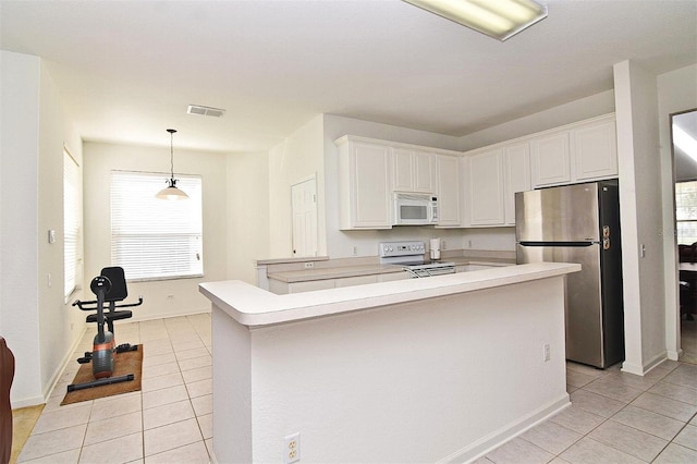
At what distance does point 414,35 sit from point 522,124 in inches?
104

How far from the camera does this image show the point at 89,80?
3135 millimetres

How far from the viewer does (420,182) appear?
4438 mm

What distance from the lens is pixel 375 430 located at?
159 centimetres

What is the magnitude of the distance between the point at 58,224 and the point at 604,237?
196 inches

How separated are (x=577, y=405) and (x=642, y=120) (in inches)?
99.5

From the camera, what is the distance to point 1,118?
266 cm

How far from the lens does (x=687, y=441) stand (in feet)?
6.82

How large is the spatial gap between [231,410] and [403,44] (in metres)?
2.60

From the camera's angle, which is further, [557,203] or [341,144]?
[341,144]

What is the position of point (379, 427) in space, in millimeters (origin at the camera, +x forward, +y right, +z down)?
(1604, 140, 882)

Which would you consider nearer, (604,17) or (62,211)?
(604,17)

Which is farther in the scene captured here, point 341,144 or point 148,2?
point 341,144

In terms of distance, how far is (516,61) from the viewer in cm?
296

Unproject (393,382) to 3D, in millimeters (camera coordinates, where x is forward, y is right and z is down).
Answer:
(1648, 210, 699)

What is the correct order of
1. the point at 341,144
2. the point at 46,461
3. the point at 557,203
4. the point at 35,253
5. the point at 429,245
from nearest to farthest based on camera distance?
the point at 46,461
the point at 35,253
the point at 557,203
the point at 341,144
the point at 429,245

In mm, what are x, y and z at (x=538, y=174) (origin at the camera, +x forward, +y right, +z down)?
(3920, 2095, -630)

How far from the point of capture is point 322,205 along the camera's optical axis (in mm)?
4156

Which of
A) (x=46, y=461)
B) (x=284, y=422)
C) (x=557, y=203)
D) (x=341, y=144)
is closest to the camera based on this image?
(x=284, y=422)

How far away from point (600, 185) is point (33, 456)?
14.9 feet

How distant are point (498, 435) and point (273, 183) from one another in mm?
4681

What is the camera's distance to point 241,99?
3.65 meters

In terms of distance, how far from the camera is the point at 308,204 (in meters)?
4.54
